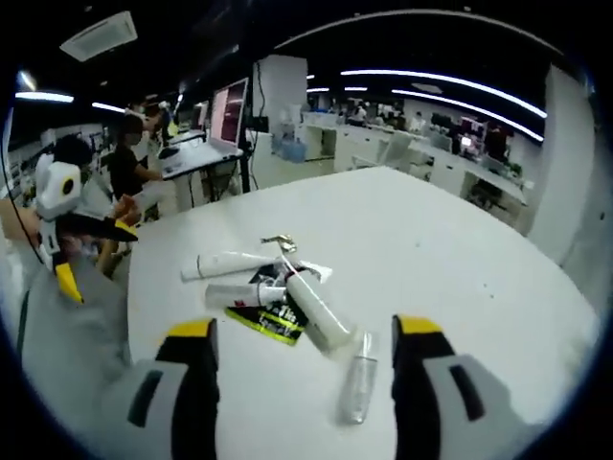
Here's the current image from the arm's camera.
- dist pixel (204, 250) to pixel (291, 312) (cm): 23.6
- pixel (291, 312) depth (from camera) (cm): 27.3
- farther item, pixel (204, 250) vs pixel (311, 339): pixel (204, 250)
